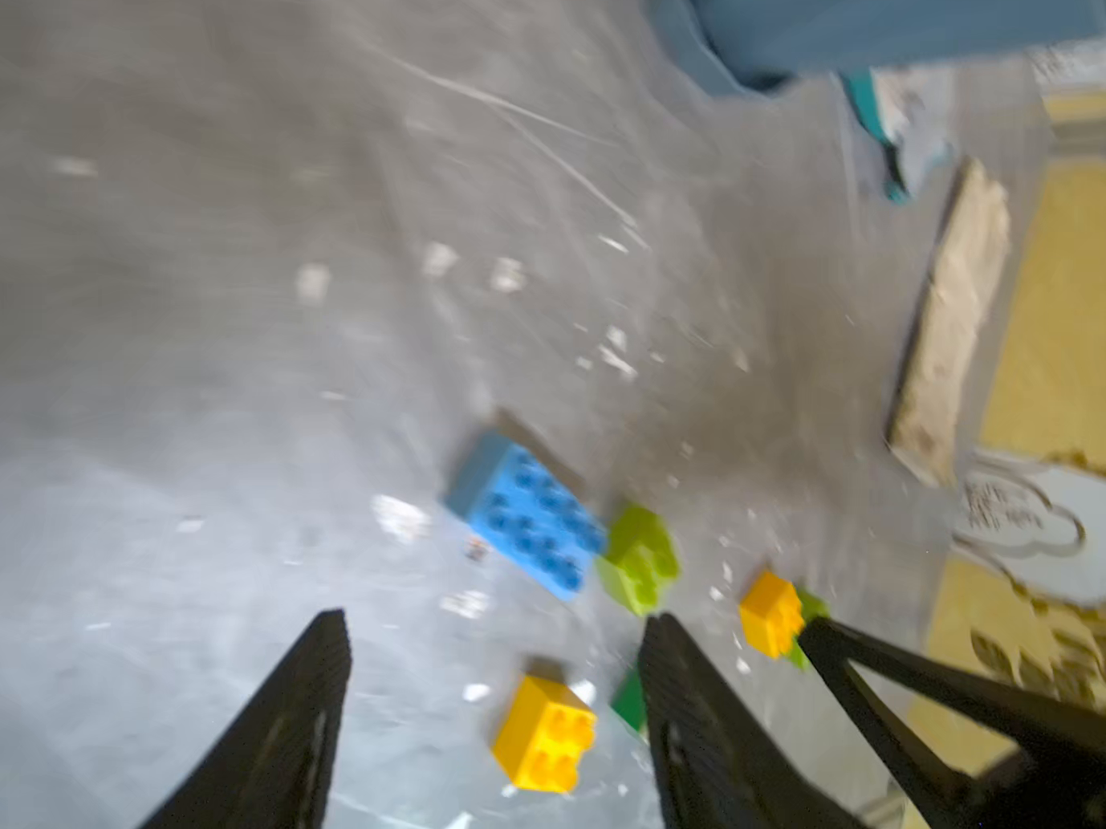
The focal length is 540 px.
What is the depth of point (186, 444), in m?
0.145
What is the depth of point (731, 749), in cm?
6.5
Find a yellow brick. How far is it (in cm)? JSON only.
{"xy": [544, 740], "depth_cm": 21.5}
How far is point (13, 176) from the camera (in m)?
0.119
